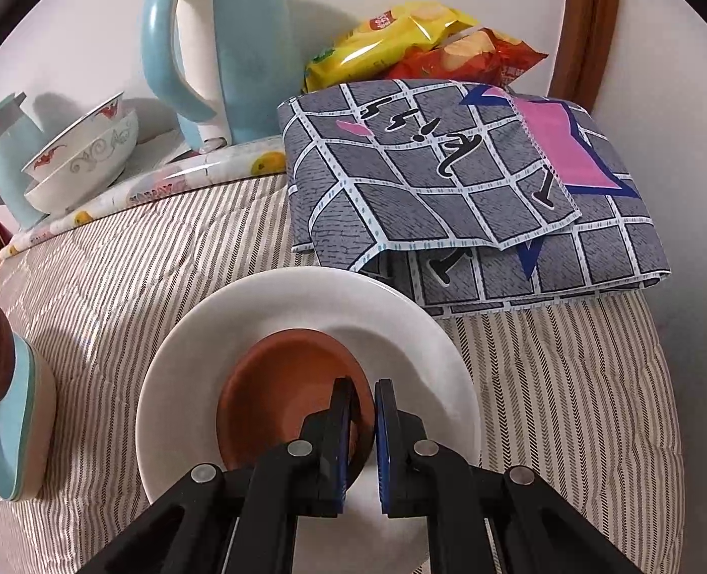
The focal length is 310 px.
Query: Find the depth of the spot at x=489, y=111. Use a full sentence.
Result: The spot at x=489, y=111 is at a depth of 178 mm.
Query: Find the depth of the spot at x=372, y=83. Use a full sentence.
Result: The spot at x=372, y=83 is at a depth of 196 mm.
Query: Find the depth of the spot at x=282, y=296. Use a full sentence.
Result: The spot at x=282, y=296 is at a depth of 121 mm.
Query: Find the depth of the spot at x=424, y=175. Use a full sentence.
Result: The spot at x=424, y=175 is at a depth of 171 mm.
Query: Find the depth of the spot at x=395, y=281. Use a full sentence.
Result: The spot at x=395, y=281 is at a depth of 166 mm.
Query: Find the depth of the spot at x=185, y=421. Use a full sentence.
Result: The spot at x=185, y=421 is at a depth of 101 mm.
